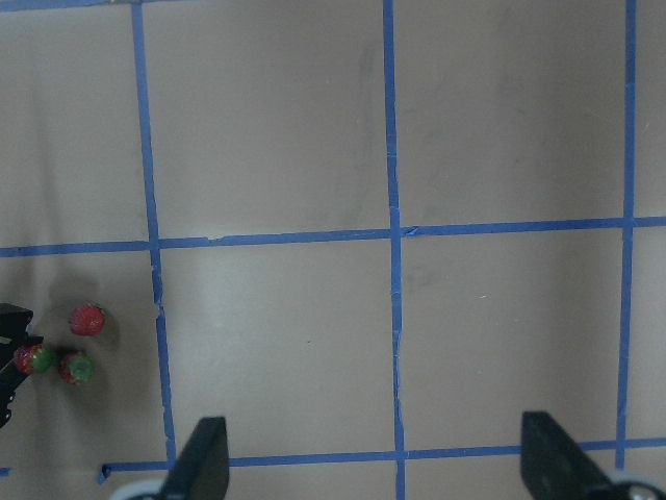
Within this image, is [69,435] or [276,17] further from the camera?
[69,435]

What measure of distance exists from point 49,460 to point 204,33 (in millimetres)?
469

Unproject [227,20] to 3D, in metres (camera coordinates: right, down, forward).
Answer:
(-0.103, -0.224, 0.465)

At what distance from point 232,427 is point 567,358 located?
35.7 centimetres

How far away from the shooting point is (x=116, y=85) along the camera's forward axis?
47.2cm

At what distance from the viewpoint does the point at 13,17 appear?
46.4 cm

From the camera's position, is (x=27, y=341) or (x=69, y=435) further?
(x=69, y=435)

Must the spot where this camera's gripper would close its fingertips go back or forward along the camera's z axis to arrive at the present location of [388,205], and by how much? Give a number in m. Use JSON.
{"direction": "forward", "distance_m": 0.324}

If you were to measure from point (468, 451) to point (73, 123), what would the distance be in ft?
1.721

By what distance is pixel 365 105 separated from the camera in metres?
0.474

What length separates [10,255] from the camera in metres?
0.488

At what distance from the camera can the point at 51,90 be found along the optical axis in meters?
0.472

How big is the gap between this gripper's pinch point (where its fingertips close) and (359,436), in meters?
0.374

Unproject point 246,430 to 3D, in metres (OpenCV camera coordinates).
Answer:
(-0.093, 0.187, 0.506)

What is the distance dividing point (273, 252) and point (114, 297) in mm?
168

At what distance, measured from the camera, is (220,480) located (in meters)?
0.137

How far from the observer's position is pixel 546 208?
1.590 feet

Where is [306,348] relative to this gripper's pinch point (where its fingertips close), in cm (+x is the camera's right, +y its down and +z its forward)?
(-4.1, 4.2, 33.8)

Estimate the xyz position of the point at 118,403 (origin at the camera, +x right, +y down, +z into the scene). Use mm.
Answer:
(-226, 158, 503)

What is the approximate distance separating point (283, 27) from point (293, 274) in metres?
0.241

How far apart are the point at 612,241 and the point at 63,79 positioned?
56.9 cm

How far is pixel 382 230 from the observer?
0.487m

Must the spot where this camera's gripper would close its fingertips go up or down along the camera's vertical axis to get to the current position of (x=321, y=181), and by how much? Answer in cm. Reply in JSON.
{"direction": "up", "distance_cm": 12.8}

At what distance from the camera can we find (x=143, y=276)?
0.490m

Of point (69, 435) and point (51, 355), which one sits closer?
point (51, 355)
